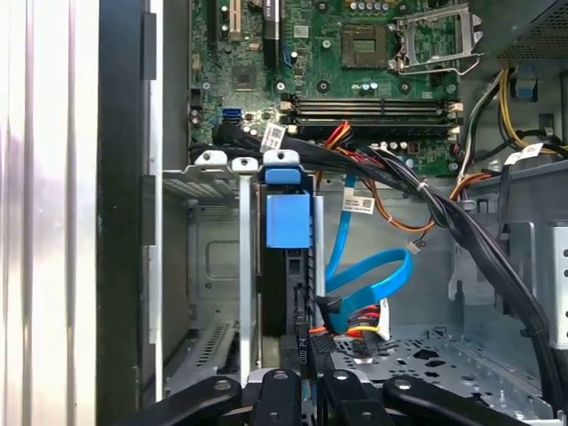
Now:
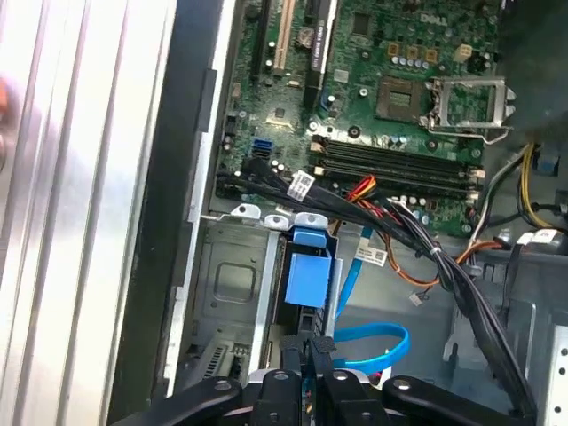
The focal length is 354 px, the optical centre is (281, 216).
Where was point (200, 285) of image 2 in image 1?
[191, 268]
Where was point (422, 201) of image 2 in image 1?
[403, 144]
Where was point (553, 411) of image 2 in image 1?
[564, 315]
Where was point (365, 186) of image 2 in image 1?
[339, 131]
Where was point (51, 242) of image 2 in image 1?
[31, 249]
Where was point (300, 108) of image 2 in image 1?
[265, 71]
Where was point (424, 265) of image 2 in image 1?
[417, 211]
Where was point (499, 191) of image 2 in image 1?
[480, 123]
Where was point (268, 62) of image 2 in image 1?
[223, 27]
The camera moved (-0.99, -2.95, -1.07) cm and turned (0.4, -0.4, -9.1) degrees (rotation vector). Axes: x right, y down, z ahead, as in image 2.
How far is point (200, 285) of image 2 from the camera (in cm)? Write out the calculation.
In image 1: (191, 268)
Lens distortion: small
Corrected for the turn = (191, 268) rotated by (-0.4, 0.4, 9.1) degrees = (186, 256)
Shift in y = 256 - 285 = -29 px
Pixels from centre = 256 - 216 = 40 px
Depth = (focal length * move down - pixels from centre * move ahead) / shift = (354 * (-2.95) - 40 * (-1.07)) / (-29) = (-1044.3 - (-42.8)) / (-29) = -1001.5 / (-29) = 34.5 cm
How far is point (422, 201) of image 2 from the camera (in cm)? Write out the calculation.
In image 1: (403, 144)
Lens distortion: small
Corrected for the turn = (403, 144) rotated by (-0.4, 0.4, 9.1) degrees = (415, 167)
Shift in y = 167 - 201 = -34 px
Pixels from centre = 167 - 216 = -49 px
Depth = (focal length * move down - pixels from centre * move ahead) / shift = (354 * (-2.95) - (-49) * (-1.07)) / (-34) = (-1044.3 - 52.43) / (-34) = -1096.73 / (-34) = 32.3 cm
